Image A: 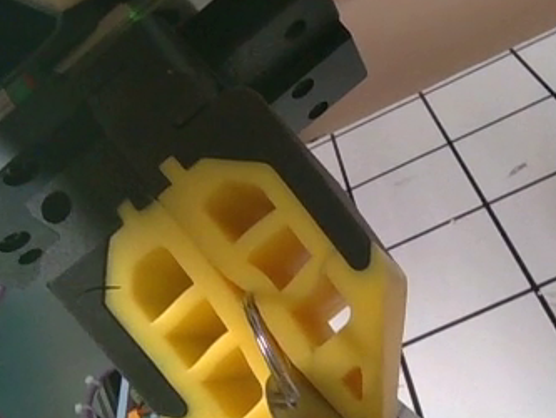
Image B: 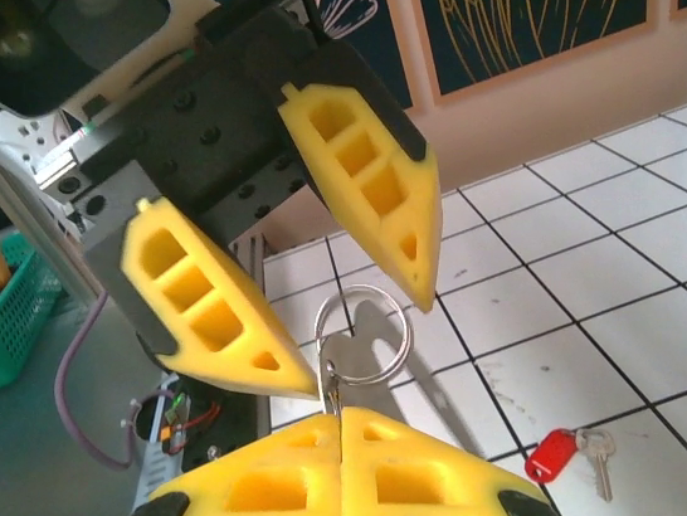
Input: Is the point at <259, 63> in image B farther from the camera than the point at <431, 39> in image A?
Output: no
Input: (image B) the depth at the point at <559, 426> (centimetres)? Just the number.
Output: 38.2
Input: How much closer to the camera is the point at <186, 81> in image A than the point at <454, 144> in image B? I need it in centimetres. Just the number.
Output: 63.3
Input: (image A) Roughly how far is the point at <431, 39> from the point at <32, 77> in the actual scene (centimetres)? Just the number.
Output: 63.9
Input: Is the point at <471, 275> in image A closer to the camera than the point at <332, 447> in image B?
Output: no
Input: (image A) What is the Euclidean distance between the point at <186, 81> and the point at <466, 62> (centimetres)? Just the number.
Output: 61.3
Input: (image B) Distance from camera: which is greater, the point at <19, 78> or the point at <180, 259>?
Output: point at <180, 259>
